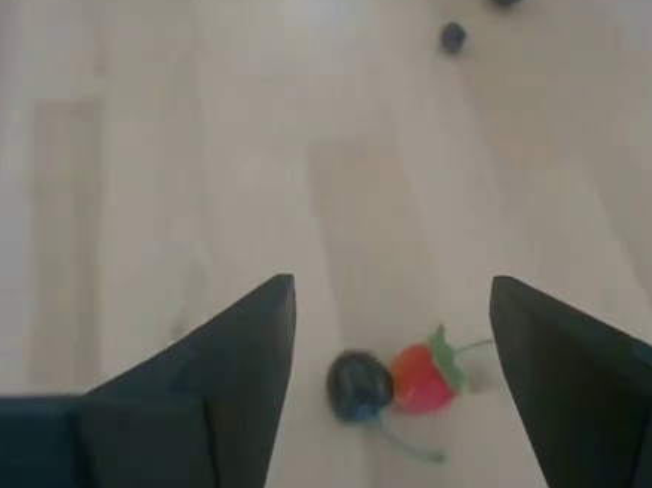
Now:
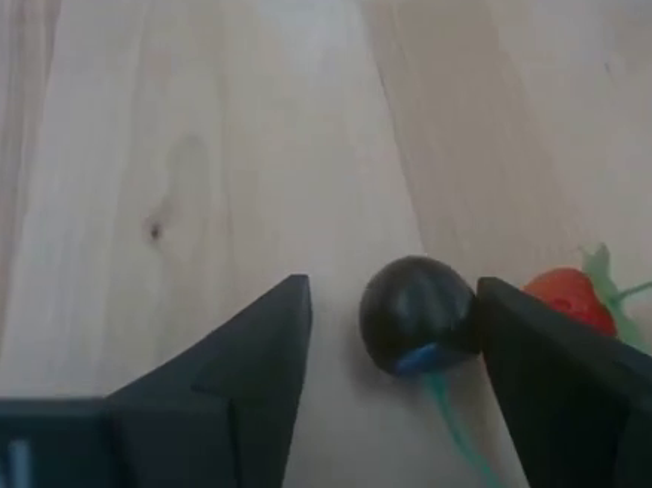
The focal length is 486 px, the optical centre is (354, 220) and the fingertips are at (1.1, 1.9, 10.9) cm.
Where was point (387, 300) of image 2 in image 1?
[338, 375]
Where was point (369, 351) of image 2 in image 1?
[331, 405]
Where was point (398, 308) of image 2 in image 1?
[344, 380]
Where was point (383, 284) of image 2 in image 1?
[335, 366]
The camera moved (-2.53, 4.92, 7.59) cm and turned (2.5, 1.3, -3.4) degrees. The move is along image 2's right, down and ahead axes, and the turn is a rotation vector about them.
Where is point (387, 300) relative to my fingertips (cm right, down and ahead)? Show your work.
Match in image 1: (338, 375)
Lens distortion: small
Corrected for the turn = (338, 375) rotated by (-2.5, -1.3, 3.4) degrees = (317, 397)
Parallax in y = 397 - 300 = 97 px
Pixels from centre = 397 - 220 = 177 px
Depth = (focal length × move down - pixels from centre × move ahead) / parallax = (486 × 4.92 - 177 × 7.59) / 97 = (2391.12 - 1343.43) / 97 = 1047.69 / 97 = 10.8 cm
Right of the camera = (x - centre x) × depth / focal length = (387 - 354) × 10.8 / 486 = 0.7 cm
Down from the camera = (y - centre y) × depth / focal length = (300 - 220) × 10.8 / 486 = 1.8 cm
From the fingertips = (right, down, depth) - fingertips = (0.7, 1.8, 10.8) - (1.1, 1.9, 10.9) = (-0.4, -0.1, -0.1) cm
Would closing now pinch that exact spot? yes
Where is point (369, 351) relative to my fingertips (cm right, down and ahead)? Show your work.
Match in image 1: (331, 405)
Lens distortion: small
Corrected for the turn = (331, 405) rotated by (-2.5, -1.3, 3.4) degrees = (308, 428)
Parallax in y = 428 - 351 = 77 px
Pixels from centre = 428 - 220 = 208 px
Depth = (focal length × move down - pixels from centre × move ahead) / parallax = (486 × 4.92 - 208 × 7.59) / 77 = (2391.12 - 1578.72) / 77 = 812.4 / 77 = 10.6 cm
Right of the camera = (x - centre x) × depth / focal length = (369 - 354) × 10.6 / 486 = 0.3 cm
Down from the camera = (y - centre y) × depth / focal length = (351 - 220) × 10.6 / 486 = 2.9 cm
From the fingertips = (right, down, depth) - fingertips = (0.3, 2.9, 10.6) - (1.1, 1.9, 10.9) = (-0.8, 1.0, -0.3) cm
Would closing now pinch that exact spot? yes
